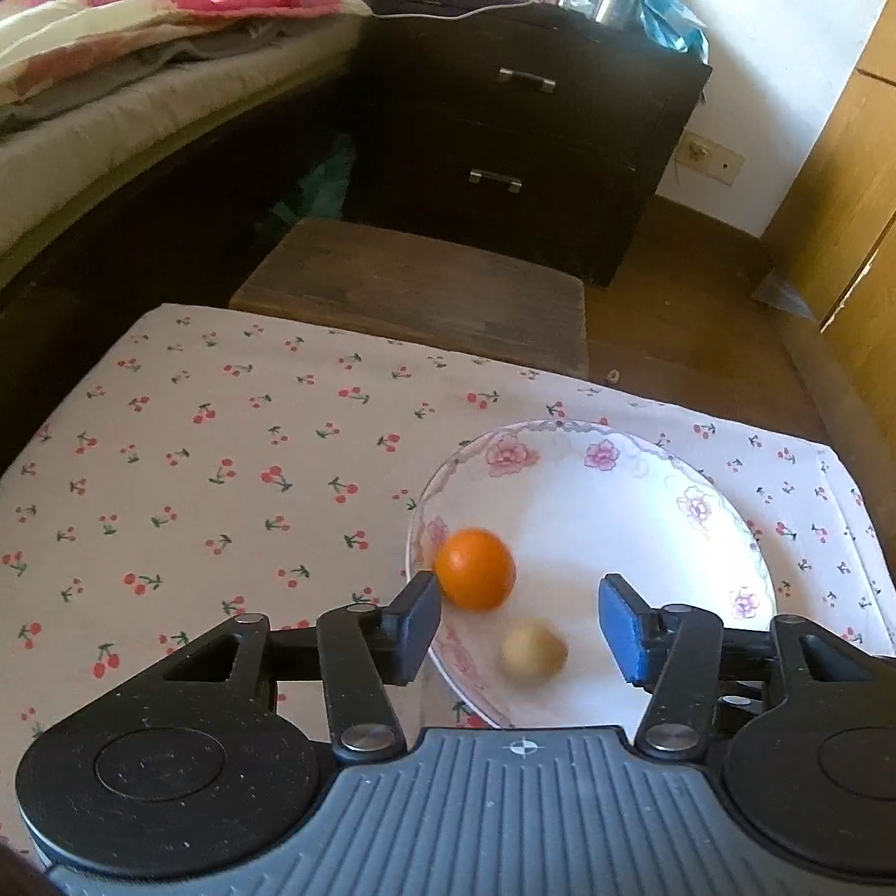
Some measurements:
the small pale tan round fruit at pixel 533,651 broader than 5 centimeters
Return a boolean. False
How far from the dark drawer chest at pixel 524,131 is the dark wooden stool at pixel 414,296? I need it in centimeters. 56.2 centimeters
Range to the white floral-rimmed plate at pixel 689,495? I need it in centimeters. 28.6 centimeters
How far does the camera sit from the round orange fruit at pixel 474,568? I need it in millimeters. 205 millimeters
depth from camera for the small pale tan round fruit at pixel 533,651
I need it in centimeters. 20.3 centimeters
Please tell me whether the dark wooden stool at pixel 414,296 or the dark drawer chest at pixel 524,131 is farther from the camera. The dark drawer chest
